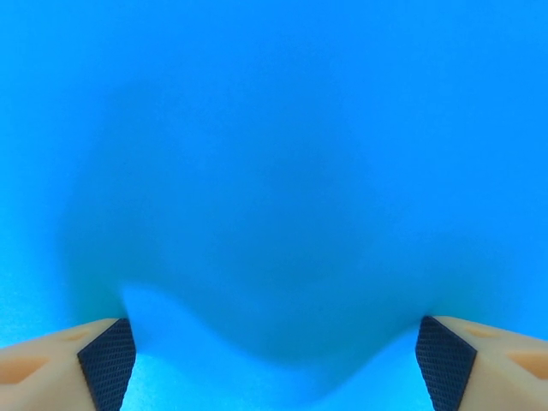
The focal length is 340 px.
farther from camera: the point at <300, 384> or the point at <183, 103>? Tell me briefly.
Farther: the point at <300, 384>
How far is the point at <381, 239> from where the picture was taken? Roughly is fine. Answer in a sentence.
It's 8 cm away.
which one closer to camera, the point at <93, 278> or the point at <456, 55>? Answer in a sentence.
The point at <456, 55> is in front.
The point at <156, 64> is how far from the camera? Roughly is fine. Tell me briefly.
Depth: 7 cm.
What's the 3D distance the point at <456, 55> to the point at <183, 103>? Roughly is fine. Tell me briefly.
Roughly 5 cm.
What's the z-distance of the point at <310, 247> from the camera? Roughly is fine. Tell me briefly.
Somewhere near 8 cm.
